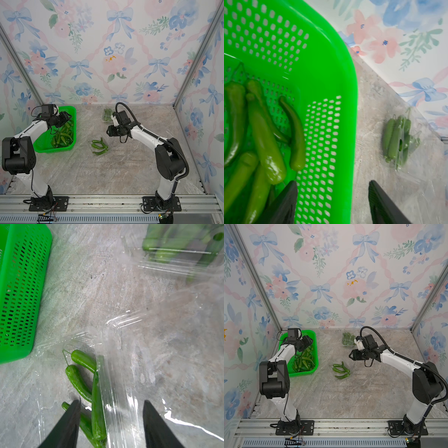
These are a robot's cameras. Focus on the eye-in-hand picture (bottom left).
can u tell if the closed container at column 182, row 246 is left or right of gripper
Right.

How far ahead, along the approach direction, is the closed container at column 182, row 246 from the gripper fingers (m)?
~0.129 m.

